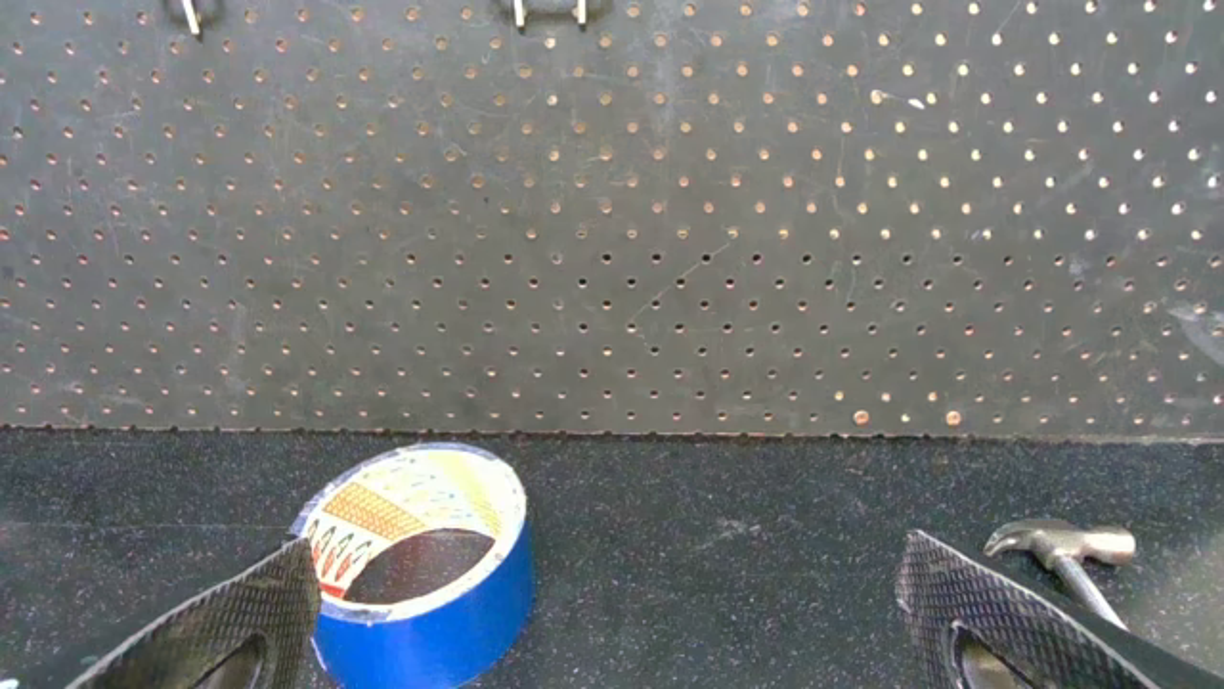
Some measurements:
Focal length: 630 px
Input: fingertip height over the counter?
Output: 0.152 meters
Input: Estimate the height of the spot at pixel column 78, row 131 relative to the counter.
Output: 0.166 meters
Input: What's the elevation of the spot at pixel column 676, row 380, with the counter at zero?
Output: 0.035 meters
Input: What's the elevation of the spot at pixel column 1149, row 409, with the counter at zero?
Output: 0.020 meters
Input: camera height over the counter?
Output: 0.229 meters
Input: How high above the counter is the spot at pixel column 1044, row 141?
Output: 0.159 meters
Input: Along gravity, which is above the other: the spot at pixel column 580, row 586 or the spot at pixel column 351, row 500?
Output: The spot at pixel column 351, row 500
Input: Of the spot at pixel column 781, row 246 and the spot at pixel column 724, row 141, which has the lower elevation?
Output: The spot at pixel column 781, row 246
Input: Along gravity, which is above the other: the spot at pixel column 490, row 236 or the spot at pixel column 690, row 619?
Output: The spot at pixel column 490, row 236
